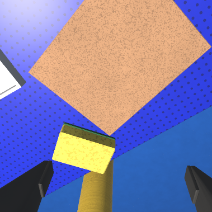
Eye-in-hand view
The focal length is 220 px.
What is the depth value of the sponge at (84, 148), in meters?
I'd say 0.34 meters.
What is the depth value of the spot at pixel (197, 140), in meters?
I'd say 1.21 meters.
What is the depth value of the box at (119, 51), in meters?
I'd say 0.27 meters.
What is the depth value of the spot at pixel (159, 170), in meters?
I'd say 1.32 meters.
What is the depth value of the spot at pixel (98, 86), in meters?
I'd say 0.29 meters.
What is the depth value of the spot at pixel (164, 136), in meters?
I'd say 1.21 meters.
